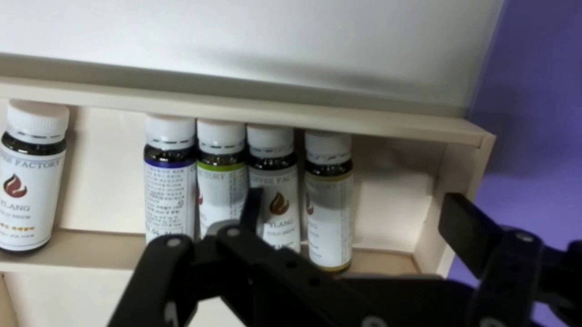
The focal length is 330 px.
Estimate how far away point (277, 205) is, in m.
0.16
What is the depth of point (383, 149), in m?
0.17
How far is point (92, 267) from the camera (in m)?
0.17
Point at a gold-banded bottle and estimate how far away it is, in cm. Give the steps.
Pixel: (330, 218)
Edges: (304, 201), (352, 201)
Size in pixels = 352 − 304 = 48 px
Physical size ≈ 2.4 cm
Distance = focal length × physical size ÷ size in pixels = 330 × 2.4 ÷ 48 = 16.5 cm
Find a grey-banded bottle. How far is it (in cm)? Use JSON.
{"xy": [278, 195], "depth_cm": 16.1}
